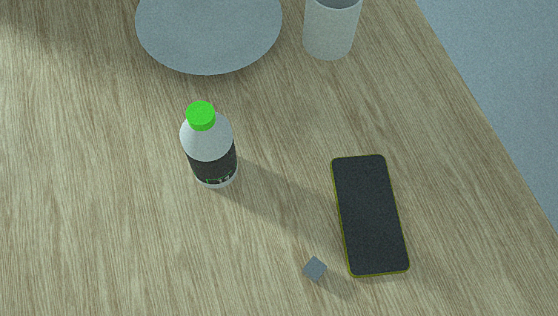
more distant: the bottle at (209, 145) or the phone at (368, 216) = The phone.
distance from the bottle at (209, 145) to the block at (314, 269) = 18.9 cm.
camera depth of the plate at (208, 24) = 67.5 cm.
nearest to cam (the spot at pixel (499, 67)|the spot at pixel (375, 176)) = The spot at pixel (375, 176).
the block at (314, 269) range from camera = 49.7 cm.
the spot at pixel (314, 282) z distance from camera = 51.0 cm.
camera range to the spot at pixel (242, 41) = 66.2 cm.
